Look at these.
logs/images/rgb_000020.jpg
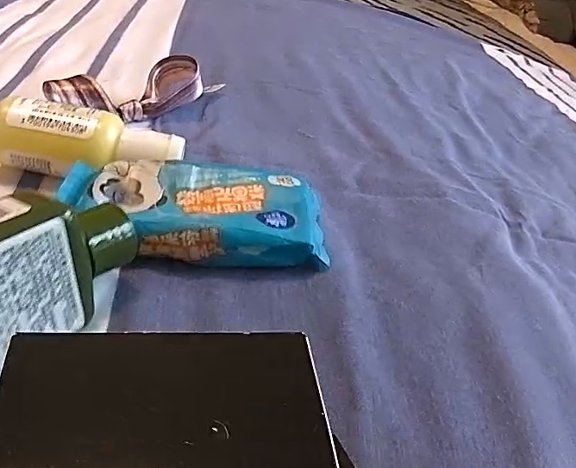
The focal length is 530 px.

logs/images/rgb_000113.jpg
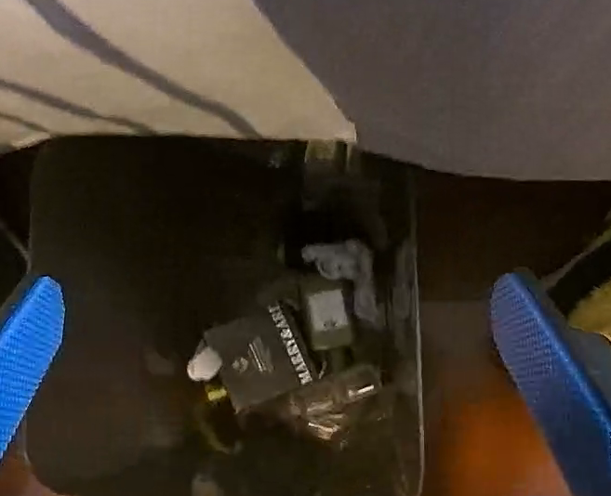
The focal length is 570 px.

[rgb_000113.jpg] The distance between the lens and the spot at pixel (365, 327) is forty-five centimetres.
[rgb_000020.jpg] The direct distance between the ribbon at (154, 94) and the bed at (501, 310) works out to nineteen centimetres.
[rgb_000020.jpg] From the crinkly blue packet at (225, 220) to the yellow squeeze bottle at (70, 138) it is seven centimetres.
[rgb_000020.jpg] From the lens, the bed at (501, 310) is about nineteen centimetres away.
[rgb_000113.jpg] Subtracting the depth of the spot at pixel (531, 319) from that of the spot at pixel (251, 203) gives thirty-seven centimetres.
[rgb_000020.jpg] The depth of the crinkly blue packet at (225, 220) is eighteen centimetres.
